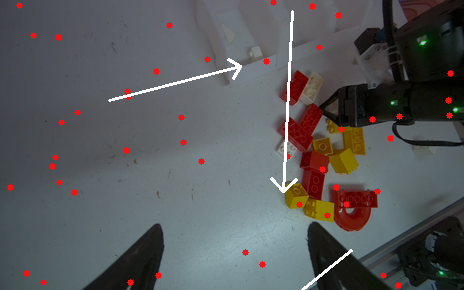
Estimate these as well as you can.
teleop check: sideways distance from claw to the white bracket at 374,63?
right: 24.4 cm
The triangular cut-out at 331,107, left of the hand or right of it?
right
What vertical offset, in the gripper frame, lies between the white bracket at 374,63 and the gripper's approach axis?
up: 7.7 cm
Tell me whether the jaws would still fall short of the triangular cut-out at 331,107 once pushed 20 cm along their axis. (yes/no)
yes
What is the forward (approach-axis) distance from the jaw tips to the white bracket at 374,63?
24.0 cm
